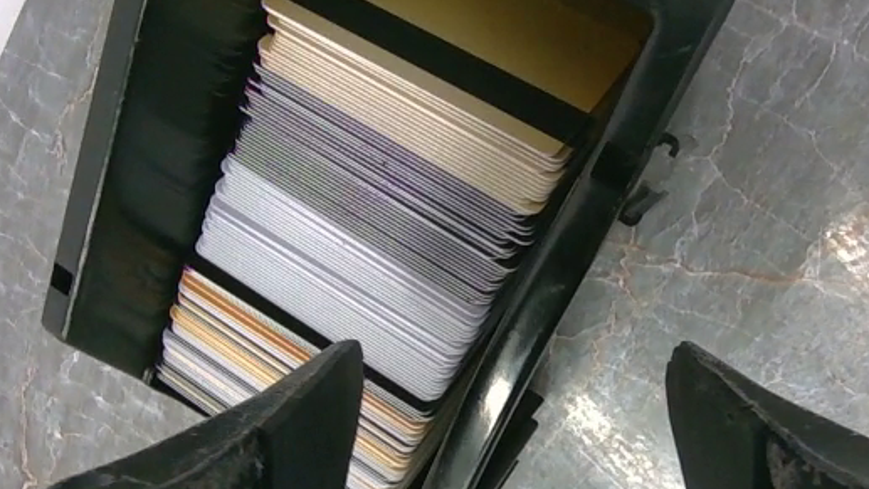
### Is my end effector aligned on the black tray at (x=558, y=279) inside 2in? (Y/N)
Y

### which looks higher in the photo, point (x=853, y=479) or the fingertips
the fingertips

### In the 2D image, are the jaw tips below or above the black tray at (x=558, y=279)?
below

